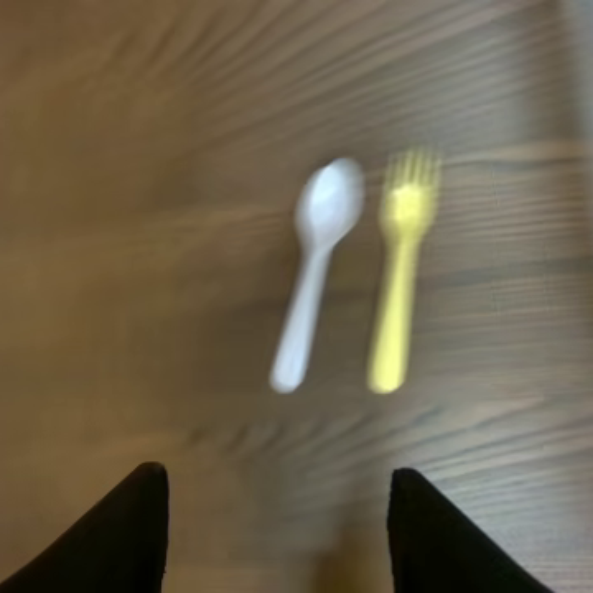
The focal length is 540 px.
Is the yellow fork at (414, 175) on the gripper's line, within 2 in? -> nope
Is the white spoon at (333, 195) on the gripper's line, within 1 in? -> nope
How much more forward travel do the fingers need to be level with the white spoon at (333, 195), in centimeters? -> 26.4 cm
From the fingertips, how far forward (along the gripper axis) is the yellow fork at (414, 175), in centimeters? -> 26.4 cm
